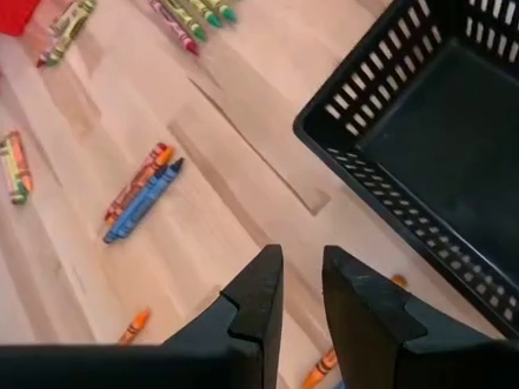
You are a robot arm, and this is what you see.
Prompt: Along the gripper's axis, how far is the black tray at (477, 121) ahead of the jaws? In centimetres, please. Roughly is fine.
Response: Around 11 cm.

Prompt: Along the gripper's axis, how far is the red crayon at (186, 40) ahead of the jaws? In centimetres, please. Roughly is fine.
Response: Around 25 cm.

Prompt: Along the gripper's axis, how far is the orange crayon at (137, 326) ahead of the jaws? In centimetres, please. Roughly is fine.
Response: Around 16 cm.

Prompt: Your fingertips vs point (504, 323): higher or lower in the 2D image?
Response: Higher.

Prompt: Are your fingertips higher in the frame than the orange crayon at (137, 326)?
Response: Yes.

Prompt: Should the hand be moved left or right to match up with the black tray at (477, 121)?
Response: Right.

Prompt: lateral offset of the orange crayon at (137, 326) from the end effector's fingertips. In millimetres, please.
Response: Left by 121 mm.

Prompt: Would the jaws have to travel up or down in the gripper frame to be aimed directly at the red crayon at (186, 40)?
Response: Up.

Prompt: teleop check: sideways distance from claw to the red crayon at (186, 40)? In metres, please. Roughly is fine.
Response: Left by 0.08 m.

